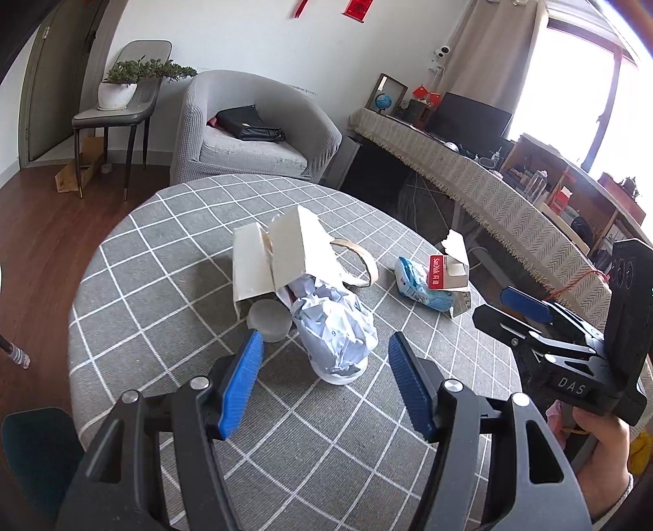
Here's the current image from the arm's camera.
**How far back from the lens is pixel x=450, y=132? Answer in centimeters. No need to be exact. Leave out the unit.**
129

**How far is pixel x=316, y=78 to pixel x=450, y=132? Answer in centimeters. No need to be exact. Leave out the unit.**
92

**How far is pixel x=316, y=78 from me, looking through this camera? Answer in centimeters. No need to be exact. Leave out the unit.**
122

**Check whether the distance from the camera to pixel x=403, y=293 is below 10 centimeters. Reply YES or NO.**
NO

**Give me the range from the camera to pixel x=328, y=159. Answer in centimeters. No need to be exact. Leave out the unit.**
106

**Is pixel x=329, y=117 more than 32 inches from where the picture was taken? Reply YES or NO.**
YES

